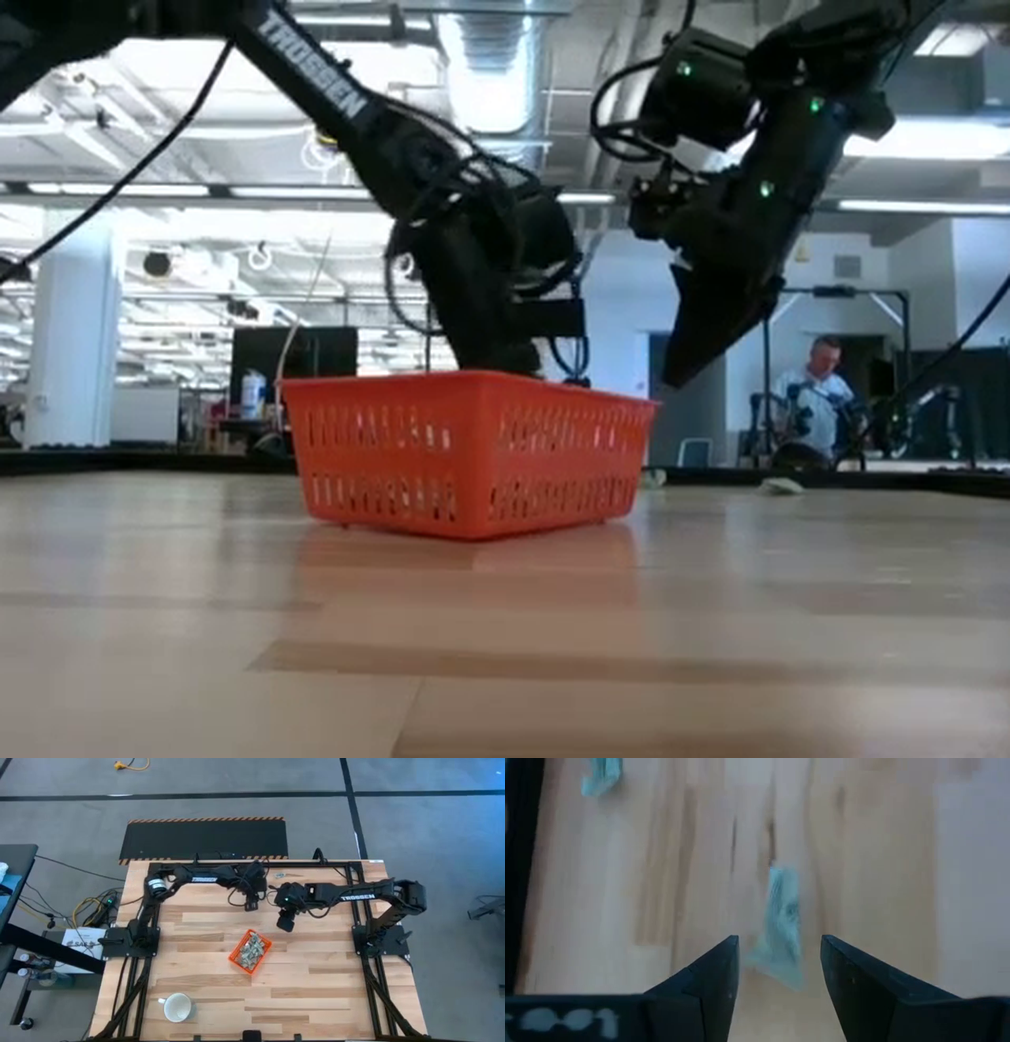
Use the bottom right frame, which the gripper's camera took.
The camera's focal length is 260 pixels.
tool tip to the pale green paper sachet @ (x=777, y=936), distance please 12 millimeters
